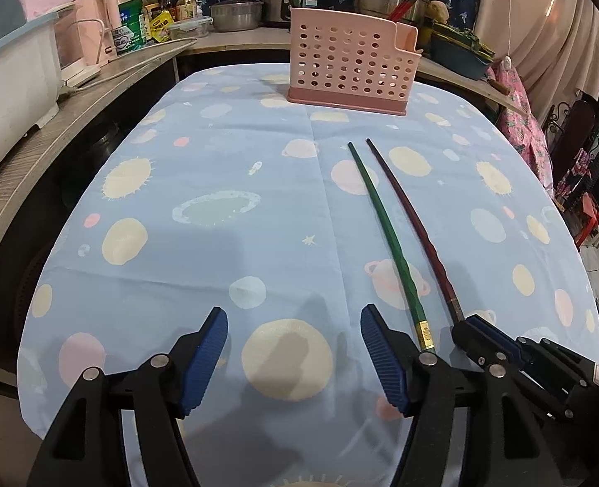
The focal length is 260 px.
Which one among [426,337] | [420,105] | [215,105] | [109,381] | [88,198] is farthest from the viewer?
[420,105]

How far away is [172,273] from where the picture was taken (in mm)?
168

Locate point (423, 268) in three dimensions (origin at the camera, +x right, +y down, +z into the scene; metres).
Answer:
(0.097, 0.019, 0.184)

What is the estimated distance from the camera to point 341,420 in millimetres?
121

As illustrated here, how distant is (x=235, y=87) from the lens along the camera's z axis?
1.198ft

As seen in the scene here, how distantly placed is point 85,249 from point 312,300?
0.204 metres

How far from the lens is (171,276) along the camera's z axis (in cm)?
16.7

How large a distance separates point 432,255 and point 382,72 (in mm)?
265

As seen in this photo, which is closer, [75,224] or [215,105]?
[75,224]

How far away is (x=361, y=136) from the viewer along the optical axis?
0.281 metres

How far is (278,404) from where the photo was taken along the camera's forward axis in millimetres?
126

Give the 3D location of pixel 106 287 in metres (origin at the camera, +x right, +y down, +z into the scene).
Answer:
(-0.149, 0.035, 0.155)

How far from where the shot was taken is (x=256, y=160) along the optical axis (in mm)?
243

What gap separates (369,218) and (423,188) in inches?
3.25

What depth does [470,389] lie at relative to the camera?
63 millimetres

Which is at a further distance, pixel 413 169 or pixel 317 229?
pixel 413 169

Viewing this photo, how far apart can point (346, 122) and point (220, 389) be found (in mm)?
314

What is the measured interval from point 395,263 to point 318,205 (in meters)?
0.079

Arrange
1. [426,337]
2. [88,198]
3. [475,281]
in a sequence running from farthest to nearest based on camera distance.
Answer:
1. [88,198]
2. [475,281]
3. [426,337]

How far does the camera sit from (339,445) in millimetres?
112

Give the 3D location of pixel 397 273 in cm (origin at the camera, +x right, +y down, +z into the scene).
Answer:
(7.3, 2.2, 18.0)

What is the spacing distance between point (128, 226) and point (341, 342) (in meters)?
0.197

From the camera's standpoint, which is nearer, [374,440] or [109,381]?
[109,381]
